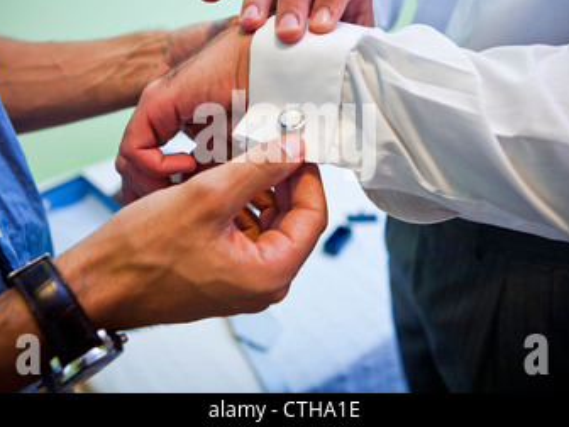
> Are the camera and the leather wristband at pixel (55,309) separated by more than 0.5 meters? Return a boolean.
false
